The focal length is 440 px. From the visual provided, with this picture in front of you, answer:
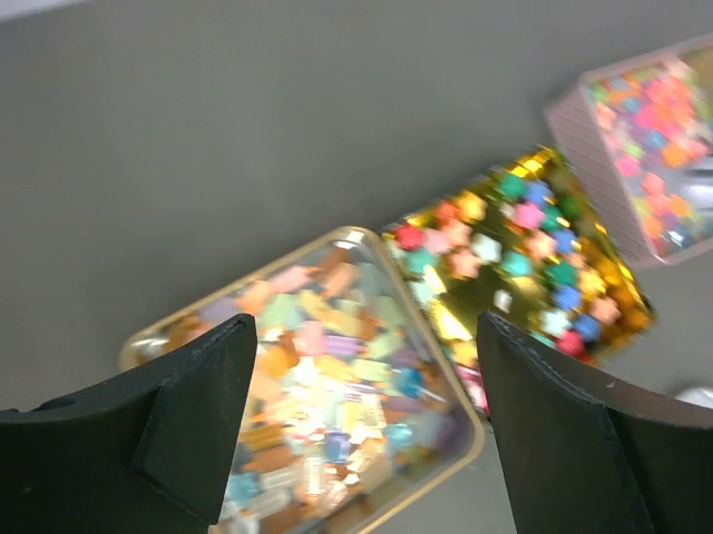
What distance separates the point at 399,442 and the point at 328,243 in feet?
0.53

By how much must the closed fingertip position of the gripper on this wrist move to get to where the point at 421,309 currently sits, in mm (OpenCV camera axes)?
(45, 13, 187)

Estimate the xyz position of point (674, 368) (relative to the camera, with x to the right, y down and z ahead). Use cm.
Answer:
(28.8, 9.3, 39.7)

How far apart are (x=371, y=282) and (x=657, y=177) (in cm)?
30.1

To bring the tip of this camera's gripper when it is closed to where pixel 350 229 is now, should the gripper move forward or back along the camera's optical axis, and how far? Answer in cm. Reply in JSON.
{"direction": "forward", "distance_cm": 15.7}

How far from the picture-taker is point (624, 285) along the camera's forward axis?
14.24 inches

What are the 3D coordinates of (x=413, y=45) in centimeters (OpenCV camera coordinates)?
(4.7, -20.2, 39.2)

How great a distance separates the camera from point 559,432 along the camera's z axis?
0.08m

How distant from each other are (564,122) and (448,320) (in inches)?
8.38

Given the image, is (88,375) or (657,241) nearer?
(88,375)

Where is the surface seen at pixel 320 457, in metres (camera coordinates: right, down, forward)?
(-0.031, 0.141, 0.322)

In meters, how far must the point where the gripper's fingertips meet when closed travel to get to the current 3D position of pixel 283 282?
0.20

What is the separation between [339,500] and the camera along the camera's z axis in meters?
0.32

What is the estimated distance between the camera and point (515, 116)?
40.1cm

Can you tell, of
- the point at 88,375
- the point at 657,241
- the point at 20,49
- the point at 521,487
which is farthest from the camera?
the point at 657,241

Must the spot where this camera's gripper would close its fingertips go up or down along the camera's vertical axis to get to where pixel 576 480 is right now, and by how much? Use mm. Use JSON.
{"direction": "down", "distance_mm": 19}

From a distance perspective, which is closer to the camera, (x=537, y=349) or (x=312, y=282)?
(x=537, y=349)

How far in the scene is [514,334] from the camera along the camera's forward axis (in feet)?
0.39

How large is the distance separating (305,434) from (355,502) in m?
0.06

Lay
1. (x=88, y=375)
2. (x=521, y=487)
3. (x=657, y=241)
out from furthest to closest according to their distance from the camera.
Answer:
1. (x=657, y=241)
2. (x=88, y=375)
3. (x=521, y=487)

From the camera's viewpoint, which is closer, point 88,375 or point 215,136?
point 88,375

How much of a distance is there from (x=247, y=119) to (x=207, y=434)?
304 millimetres

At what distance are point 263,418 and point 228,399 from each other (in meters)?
0.22

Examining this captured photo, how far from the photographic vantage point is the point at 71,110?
0.33 m

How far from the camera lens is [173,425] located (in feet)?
0.28

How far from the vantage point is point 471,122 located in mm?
392

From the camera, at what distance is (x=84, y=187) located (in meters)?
0.33
